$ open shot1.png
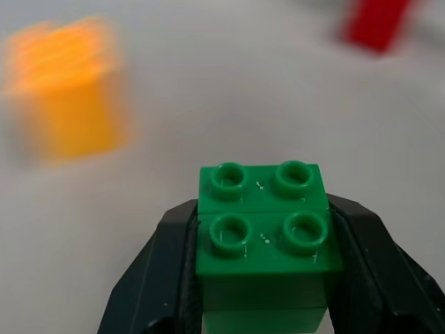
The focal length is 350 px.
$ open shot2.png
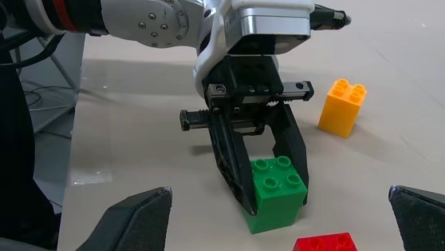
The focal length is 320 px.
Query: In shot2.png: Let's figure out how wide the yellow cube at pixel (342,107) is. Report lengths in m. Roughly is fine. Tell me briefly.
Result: Somewhere near 0.03 m.
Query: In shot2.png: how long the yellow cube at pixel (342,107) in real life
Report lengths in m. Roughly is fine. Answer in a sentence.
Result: I'd say 0.05 m.
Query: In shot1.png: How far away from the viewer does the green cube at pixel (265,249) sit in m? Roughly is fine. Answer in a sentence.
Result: I'd estimate 0.08 m.
